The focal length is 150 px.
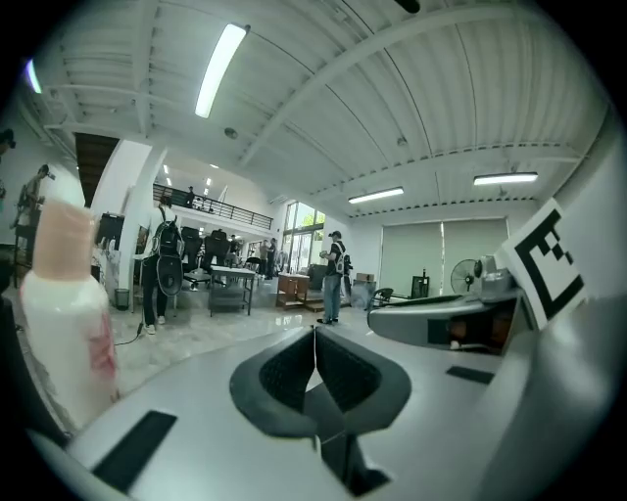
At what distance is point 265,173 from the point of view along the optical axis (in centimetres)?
324.5

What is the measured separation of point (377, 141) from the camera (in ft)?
6.569

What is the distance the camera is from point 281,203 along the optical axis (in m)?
6.600

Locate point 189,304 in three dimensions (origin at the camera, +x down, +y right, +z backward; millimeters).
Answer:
(1051, -2458, -2325)

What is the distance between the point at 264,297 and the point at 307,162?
3.313 metres

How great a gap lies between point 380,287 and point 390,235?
1.829 meters

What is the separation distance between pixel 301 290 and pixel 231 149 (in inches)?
143.62

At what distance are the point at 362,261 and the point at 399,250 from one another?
1.316 meters

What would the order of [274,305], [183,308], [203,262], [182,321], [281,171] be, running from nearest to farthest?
[182,321] < [183,308] < [203,262] < [281,171] < [274,305]

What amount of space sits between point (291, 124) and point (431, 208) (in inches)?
170.76

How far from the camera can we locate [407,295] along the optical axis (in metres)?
4.186

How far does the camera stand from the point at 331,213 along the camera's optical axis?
4.971 meters

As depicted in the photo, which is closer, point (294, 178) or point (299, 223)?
point (294, 178)

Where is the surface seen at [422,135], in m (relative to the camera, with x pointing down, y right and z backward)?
(-1.796, 1.671, -1.616)

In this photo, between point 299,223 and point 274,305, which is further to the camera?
point 299,223

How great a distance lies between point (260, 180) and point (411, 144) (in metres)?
3.187

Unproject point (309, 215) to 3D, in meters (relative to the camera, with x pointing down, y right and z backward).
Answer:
(-1.562, -0.215, -6.280)

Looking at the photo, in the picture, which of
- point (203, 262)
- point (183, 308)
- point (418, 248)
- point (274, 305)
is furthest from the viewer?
point (418, 248)

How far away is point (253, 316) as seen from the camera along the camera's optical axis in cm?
268.4

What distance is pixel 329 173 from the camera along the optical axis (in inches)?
123.53

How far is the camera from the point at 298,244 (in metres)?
6.518

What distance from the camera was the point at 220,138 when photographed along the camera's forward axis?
211.5cm

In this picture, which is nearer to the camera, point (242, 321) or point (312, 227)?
point (242, 321)
